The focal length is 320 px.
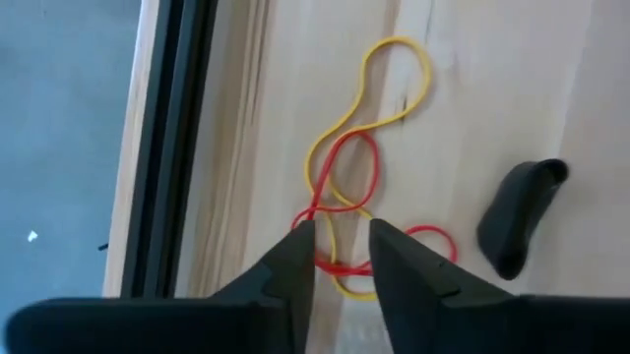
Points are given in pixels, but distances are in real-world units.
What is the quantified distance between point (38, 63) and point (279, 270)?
1.158 m

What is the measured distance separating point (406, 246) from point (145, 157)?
137 millimetres

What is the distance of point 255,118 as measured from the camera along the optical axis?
17.0 centimetres

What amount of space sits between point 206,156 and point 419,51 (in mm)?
124

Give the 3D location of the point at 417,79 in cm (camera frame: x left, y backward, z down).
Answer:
(-5.0, -15.8, -5.0)

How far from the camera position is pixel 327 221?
0.167 m

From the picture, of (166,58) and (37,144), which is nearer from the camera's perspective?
(166,58)

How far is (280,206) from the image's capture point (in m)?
0.170

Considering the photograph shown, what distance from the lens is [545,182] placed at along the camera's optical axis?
13.6cm

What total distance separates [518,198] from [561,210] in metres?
0.034

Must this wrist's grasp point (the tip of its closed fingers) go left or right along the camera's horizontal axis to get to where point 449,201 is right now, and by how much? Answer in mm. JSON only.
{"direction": "right", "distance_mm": 56}

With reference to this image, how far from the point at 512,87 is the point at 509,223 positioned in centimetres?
6.6

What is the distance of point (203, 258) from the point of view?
178mm

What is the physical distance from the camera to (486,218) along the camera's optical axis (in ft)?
0.502

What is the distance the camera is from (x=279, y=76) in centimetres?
16.7

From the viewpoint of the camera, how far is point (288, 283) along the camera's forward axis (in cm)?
6.3

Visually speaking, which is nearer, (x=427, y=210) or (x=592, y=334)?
(x=592, y=334)

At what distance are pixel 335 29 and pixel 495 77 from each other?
0.270ft

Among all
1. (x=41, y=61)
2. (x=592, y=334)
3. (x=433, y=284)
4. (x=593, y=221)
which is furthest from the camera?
(x=41, y=61)

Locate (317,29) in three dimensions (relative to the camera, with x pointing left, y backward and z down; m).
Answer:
(0.000, -0.163, -0.077)

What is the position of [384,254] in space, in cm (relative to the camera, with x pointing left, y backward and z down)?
(-1.9, -8.9, 2.1)

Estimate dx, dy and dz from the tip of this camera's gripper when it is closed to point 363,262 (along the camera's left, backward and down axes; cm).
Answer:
(-1.4, -5.6, 2.4)

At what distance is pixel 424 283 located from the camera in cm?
6.5

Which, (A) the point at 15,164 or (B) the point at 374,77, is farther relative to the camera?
(A) the point at 15,164

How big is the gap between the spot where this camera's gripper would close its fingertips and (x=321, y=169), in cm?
6.2

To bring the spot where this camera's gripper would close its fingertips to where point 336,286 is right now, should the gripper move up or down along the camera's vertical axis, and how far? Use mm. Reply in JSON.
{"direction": "down", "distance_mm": 37}

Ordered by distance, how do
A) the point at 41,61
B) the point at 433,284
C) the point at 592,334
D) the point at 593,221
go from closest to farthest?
1. the point at 592,334
2. the point at 433,284
3. the point at 593,221
4. the point at 41,61
